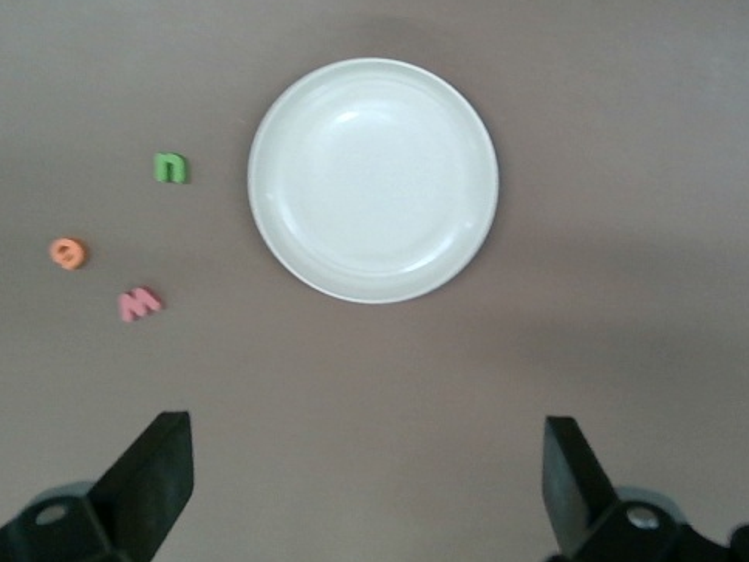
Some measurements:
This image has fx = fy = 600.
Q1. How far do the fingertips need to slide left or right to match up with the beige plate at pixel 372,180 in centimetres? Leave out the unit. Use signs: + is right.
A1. -1.9

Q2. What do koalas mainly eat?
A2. Eucalyptus leaves

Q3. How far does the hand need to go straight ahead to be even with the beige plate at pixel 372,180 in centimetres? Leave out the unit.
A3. 34.4

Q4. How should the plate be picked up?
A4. Grip it gently but securely by the rim and keep it level, as it may be breakable.

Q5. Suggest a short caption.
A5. Empty plate and three colourful letters

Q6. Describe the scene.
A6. A round white plate sits on a plain grey-brown surface. To its left are three small colourful letters: a green one, an orange one and a pink one. Two dark gripper fingers reach in from the bottom corners.

